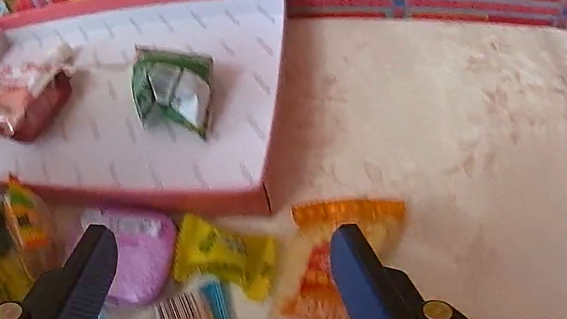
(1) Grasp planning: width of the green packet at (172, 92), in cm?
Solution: Somewhere near 4.7 centimetres.
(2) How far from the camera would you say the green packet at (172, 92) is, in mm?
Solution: It's roughly 224 millimetres from the lens.
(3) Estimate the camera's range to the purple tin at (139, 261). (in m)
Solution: Approximately 0.172 metres.
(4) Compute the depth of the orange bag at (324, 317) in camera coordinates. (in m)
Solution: Roughly 0.135 metres.
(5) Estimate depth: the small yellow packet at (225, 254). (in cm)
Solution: 16.5 centimetres from the camera.
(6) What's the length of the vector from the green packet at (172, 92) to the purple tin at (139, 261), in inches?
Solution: approx 3.7 inches
